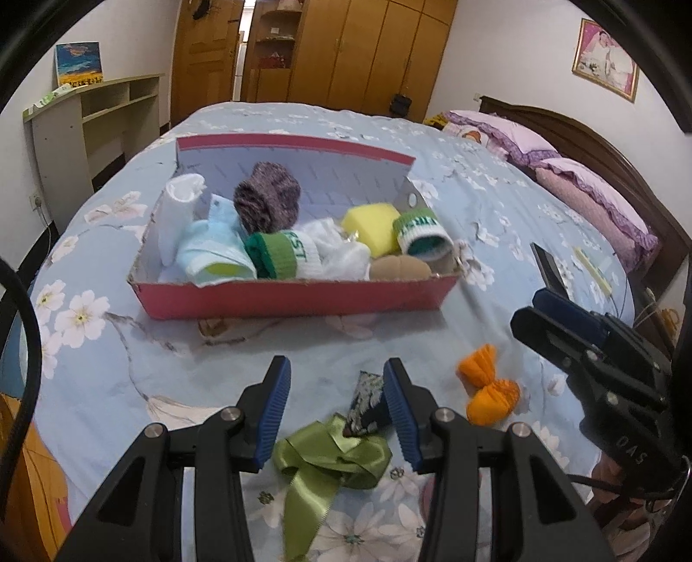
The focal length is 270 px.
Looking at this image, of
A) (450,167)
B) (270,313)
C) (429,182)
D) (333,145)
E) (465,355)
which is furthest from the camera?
(450,167)

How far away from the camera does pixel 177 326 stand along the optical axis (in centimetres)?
18.1

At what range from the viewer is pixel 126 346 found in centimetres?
15.4

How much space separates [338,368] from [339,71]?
9.874 feet

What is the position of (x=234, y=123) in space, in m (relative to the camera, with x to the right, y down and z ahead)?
(-0.300, -0.513, 0.627)

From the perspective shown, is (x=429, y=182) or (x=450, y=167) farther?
(x=450, y=167)

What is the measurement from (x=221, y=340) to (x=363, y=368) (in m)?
0.110

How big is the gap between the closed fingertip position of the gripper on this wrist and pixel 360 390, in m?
0.055

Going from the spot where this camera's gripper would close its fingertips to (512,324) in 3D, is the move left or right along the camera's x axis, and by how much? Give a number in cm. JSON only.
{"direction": "right", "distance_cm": 9.3}

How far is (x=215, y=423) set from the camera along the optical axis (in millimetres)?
69

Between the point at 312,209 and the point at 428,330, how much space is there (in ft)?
0.638

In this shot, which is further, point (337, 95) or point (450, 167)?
point (337, 95)

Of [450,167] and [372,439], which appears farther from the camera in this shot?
[450,167]

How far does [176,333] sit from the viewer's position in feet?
0.579

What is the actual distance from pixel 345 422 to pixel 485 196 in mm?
619

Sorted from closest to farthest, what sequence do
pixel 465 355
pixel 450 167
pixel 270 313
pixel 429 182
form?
pixel 270 313 → pixel 465 355 → pixel 429 182 → pixel 450 167

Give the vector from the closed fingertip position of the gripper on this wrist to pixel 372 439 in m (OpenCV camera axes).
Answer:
(0.024, 0.058, 0.022)

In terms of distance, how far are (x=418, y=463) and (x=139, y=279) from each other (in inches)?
8.07

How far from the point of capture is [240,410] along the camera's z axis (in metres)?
0.076

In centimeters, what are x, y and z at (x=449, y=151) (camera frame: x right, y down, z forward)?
(48.0, -60.9, 92.3)

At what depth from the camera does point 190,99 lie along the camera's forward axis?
2.129 metres

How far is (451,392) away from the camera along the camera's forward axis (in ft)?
0.634

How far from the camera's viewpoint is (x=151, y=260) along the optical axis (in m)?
0.185

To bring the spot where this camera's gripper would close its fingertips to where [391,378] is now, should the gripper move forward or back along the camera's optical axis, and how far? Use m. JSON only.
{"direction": "back", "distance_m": 0.026}

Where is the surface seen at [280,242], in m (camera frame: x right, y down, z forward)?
(-0.043, -0.042, 0.201)

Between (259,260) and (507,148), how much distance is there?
57.02 inches

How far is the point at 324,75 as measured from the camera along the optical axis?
2.047 meters
